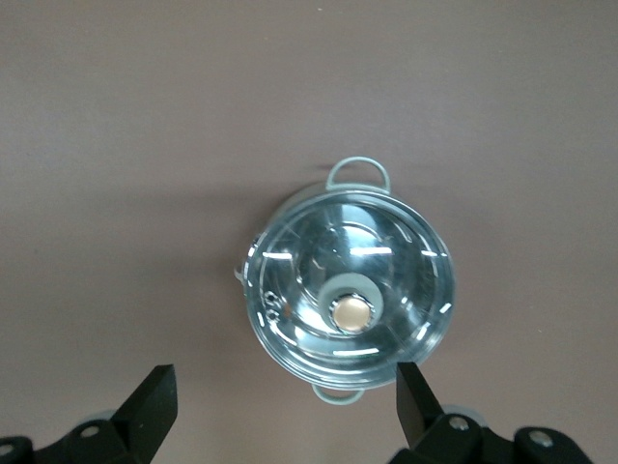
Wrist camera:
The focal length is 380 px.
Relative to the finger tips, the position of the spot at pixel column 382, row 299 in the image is higher.
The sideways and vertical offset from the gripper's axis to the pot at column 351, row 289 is 2 in to the right and 1 in down.
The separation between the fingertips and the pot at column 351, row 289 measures 9 in.
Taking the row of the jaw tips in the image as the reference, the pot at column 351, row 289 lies above it.
